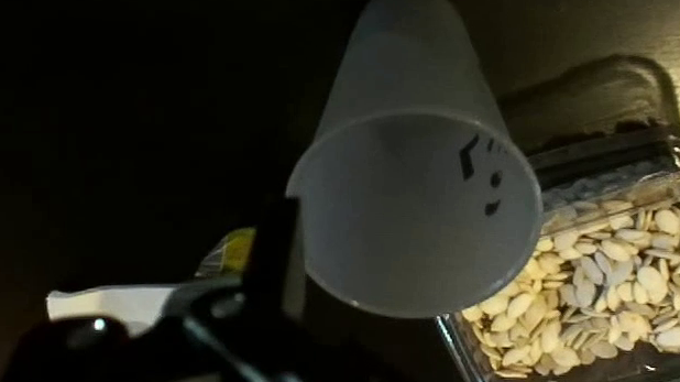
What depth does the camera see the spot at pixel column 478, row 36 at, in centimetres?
About 44.9 cm

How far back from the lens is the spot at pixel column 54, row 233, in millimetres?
About 554 mm

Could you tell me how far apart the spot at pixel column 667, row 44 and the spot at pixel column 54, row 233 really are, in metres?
About 0.407 m

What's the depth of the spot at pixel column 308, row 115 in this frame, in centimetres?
About 48.7 cm

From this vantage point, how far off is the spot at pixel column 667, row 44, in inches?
About 17.4 in

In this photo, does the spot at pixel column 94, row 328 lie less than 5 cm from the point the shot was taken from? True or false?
False

